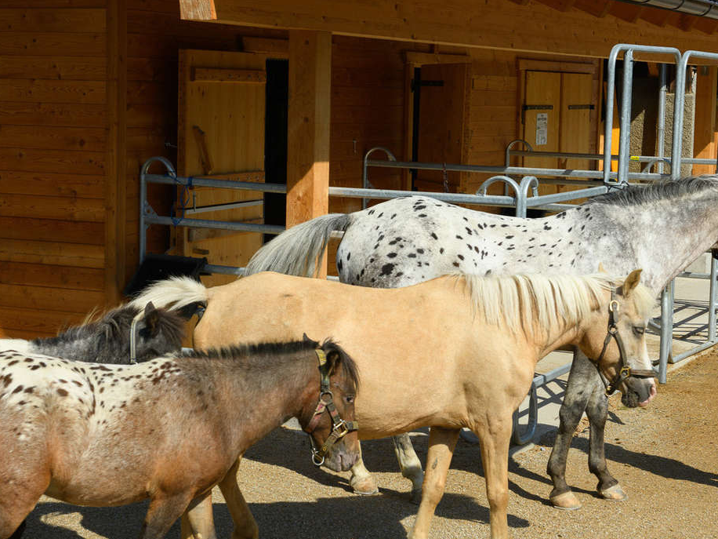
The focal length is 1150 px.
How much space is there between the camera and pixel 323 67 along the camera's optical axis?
23.6ft

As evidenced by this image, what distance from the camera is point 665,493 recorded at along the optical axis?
654cm

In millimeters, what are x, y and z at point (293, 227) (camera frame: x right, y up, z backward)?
(-389, 252, -6814)

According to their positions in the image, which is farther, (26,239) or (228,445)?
(26,239)

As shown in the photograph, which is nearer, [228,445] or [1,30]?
[228,445]

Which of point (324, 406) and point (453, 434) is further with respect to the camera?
point (453, 434)

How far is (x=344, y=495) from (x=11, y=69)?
13.2 feet

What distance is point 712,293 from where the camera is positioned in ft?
34.0

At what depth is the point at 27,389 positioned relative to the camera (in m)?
3.93

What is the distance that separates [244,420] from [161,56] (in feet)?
14.6

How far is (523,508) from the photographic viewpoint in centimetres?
617

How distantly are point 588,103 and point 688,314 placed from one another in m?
3.65

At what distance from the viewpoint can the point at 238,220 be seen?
9.15m

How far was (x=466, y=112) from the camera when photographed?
1204 centimetres

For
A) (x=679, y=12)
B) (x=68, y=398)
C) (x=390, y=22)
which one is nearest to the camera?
(x=68, y=398)

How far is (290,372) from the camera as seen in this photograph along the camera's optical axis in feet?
14.5

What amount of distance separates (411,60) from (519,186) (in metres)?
5.18

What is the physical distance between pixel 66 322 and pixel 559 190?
8.22 meters

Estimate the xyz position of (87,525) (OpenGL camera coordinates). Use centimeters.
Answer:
(-133, -125, -560)

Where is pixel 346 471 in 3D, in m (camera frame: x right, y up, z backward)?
(-0.05, -0.78, -4.44)

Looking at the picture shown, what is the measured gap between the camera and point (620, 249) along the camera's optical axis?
6.55 meters

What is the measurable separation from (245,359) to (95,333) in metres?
0.71

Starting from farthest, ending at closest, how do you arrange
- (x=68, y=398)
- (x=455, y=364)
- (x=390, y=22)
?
(x=390, y=22)
(x=455, y=364)
(x=68, y=398)
